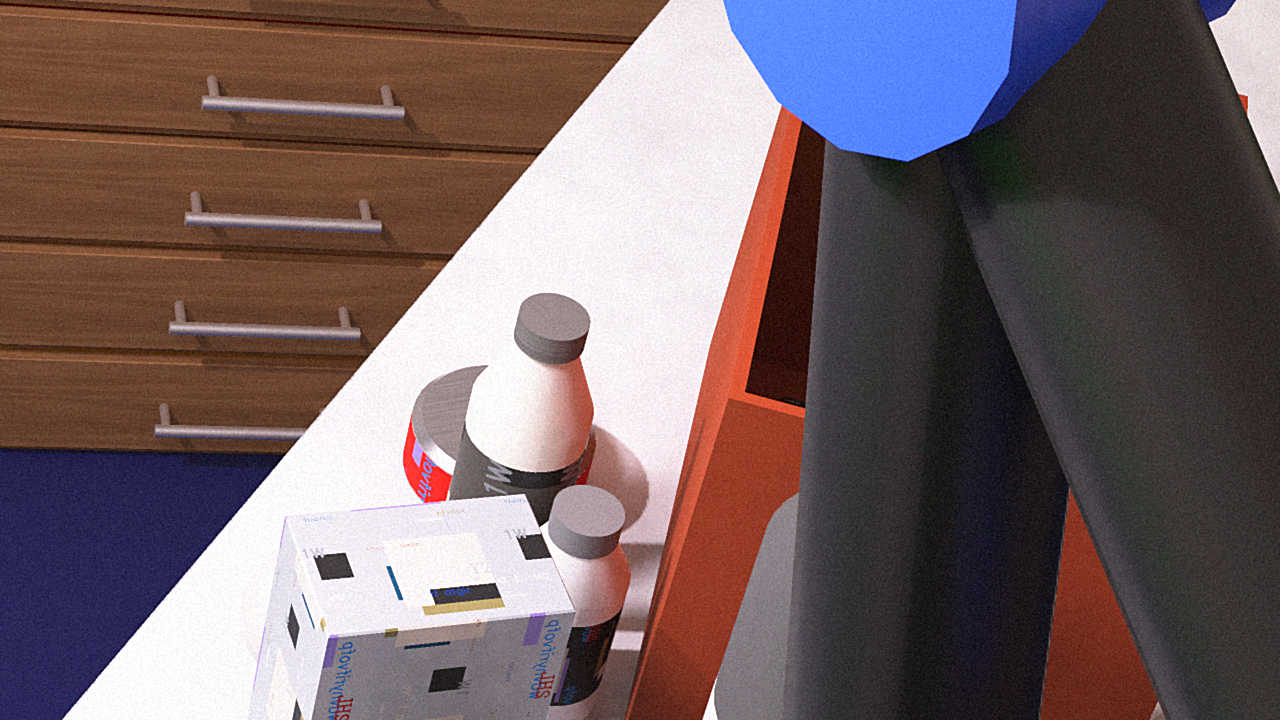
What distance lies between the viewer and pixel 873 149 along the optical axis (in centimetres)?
63.0

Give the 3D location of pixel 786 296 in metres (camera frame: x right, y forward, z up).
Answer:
(0.071, 1.463, 0.031)

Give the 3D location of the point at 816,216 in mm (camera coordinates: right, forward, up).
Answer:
(84, 1431, 68)

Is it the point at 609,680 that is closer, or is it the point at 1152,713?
the point at 1152,713

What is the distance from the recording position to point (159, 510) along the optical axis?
8.406 feet

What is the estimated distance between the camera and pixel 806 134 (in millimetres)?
1402

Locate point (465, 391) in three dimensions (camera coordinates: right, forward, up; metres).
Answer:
(-0.080, 1.378, -0.014)

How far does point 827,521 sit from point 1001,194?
0.113 metres

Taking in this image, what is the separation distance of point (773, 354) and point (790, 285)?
0.145 feet

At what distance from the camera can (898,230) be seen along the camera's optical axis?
25.73 inches

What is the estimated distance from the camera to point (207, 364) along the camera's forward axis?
100.12 inches

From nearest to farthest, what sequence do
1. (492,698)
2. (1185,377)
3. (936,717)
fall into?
1. (1185,377)
2. (936,717)
3. (492,698)

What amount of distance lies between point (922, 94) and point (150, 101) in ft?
5.883

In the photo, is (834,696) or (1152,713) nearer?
(834,696)

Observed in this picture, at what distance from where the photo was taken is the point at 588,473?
54.10 inches

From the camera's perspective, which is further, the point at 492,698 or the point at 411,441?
the point at 411,441

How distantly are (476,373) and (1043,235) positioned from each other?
0.788 metres

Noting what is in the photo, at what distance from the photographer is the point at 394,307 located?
253.8 cm

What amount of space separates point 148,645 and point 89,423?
4.335ft

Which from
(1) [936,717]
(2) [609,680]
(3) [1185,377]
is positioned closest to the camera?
(3) [1185,377]

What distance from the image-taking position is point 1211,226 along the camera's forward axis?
2.007 ft

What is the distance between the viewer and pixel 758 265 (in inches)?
46.81

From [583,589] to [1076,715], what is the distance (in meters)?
0.205
